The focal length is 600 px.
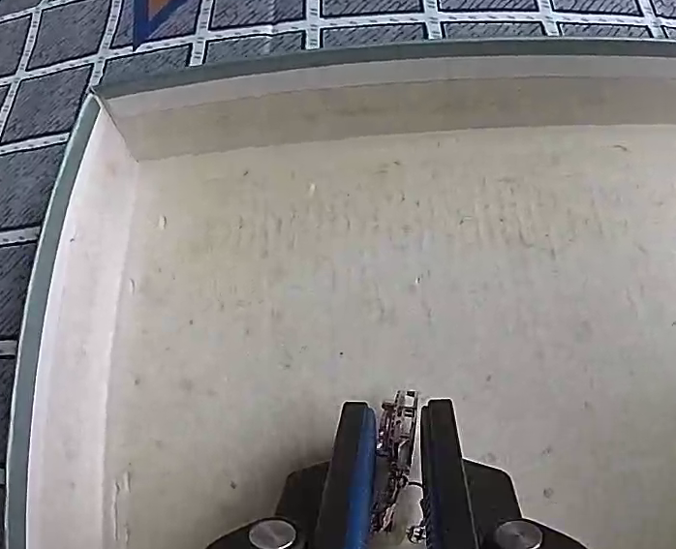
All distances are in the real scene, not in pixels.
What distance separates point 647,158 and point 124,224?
0.16 meters

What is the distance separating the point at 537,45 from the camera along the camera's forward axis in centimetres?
14.9

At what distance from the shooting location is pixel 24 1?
0.24 metres

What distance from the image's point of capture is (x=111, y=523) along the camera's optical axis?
137mm

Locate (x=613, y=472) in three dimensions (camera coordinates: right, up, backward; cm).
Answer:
(6.4, -4.8, -12.6)

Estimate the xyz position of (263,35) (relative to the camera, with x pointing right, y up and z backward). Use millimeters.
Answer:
(-28, 86, -204)

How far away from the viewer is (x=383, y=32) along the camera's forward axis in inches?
7.78

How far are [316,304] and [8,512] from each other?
0.305ft

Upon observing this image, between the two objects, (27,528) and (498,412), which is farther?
(498,412)

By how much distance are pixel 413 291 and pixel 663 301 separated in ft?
0.22

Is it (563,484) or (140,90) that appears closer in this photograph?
(563,484)

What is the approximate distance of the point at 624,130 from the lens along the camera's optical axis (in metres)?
0.17

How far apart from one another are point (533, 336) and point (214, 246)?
90 millimetres

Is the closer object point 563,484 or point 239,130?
point 563,484

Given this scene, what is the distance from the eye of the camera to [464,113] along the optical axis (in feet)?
0.55

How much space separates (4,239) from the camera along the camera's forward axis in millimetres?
183

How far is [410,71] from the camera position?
0.15 metres

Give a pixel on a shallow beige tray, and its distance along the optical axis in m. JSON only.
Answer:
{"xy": [490, 60], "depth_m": 0.151}
